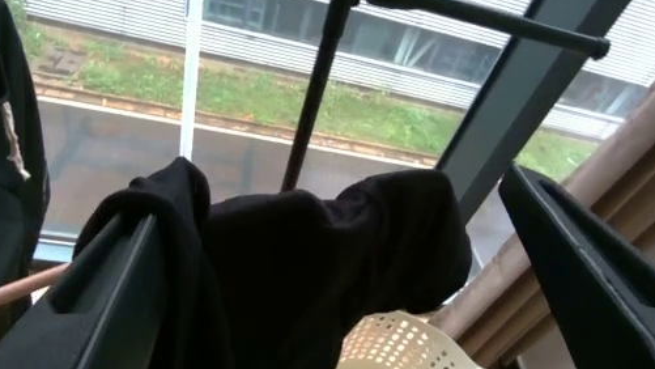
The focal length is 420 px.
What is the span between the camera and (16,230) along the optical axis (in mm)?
399

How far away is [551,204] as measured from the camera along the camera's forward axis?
123 mm

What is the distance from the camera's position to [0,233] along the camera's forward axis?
37.4 cm

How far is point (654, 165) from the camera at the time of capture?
41.6cm

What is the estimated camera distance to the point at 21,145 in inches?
16.21
